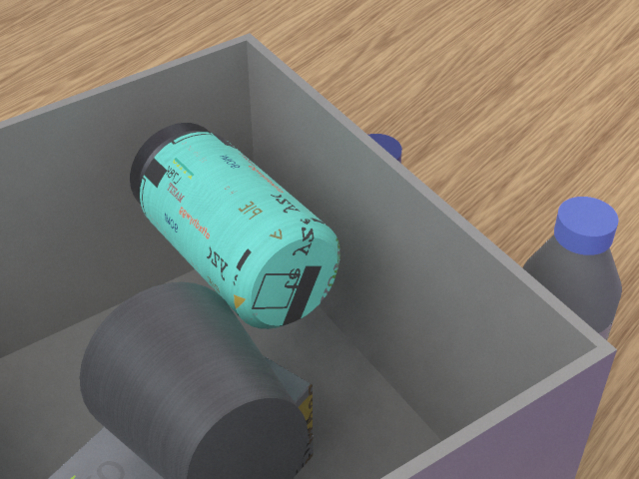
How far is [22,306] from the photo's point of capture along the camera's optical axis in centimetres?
61.2

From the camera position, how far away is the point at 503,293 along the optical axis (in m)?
0.462

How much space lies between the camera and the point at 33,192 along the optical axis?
564 millimetres

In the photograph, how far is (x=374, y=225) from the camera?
54.4cm

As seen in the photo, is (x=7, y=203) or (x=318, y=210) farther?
(x=318, y=210)

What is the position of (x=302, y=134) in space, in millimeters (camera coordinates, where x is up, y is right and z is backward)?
(62, -10, -576)

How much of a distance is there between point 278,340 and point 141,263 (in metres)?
0.105

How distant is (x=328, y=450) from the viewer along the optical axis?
57.7 cm

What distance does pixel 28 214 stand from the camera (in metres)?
0.572

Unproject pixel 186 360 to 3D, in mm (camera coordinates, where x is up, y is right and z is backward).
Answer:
(-53, -58, -427)

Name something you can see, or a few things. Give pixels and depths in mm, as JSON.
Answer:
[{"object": "cup", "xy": [191, 388], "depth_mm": 416}]

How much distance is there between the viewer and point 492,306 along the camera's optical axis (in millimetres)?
475

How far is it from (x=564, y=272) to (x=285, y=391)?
0.167 meters

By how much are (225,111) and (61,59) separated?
0.326 meters

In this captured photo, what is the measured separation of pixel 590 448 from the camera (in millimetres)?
581

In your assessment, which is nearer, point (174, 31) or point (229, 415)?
point (229, 415)

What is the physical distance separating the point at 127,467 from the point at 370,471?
0.149 metres

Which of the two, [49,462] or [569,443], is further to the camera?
[49,462]
